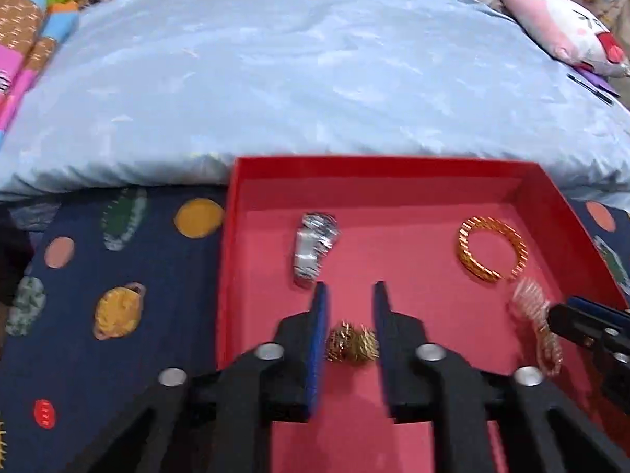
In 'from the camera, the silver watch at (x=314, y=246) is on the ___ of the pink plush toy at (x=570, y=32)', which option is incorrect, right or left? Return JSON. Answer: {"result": "right"}
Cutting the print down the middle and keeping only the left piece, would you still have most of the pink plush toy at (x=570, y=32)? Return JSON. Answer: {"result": "no"}
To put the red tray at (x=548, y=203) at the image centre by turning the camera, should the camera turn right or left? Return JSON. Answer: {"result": "right"}
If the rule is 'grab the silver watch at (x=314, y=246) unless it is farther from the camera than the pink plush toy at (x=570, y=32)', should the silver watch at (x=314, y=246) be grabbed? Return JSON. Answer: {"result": "yes"}
